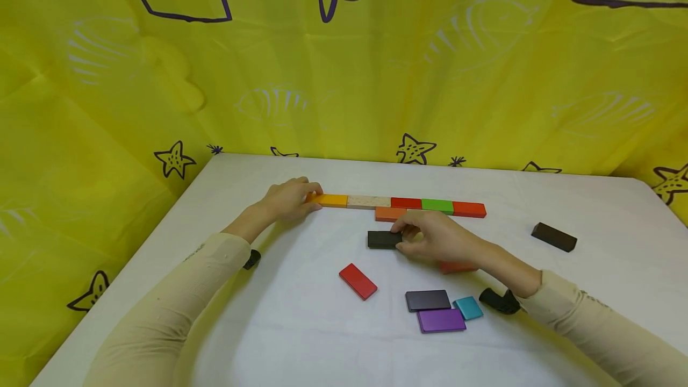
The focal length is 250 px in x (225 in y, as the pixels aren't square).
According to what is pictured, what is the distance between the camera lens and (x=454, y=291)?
38.8 cm

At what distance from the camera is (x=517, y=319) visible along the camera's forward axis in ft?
1.199

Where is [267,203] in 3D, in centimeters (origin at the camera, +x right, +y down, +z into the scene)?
(-12.0, 1.7, 42.0)

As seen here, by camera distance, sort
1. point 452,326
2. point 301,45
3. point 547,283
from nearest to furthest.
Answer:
1. point 547,283
2. point 452,326
3. point 301,45

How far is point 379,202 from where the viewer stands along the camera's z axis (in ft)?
1.710

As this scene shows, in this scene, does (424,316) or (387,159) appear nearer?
(424,316)

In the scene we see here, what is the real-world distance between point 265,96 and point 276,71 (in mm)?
60

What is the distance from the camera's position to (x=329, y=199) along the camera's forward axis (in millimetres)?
531

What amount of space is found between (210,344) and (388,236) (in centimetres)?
32.8

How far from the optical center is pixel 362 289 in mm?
401

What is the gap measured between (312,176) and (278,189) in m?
0.135

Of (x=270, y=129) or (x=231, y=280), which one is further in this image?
(x=270, y=129)

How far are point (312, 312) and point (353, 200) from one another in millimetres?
244

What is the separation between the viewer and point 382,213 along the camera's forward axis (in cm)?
50.4

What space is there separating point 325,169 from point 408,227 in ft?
0.844

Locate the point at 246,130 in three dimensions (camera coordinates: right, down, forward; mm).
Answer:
(-220, -167, 601)

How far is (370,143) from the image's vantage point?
0.587 m

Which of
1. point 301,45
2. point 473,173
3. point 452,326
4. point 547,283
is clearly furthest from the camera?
point 473,173

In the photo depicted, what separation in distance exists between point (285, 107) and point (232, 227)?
0.296m

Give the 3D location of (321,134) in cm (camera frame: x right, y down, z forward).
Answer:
(-4.1, -15.2, 58.4)

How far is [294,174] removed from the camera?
0.594m

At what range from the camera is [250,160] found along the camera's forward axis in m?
0.638
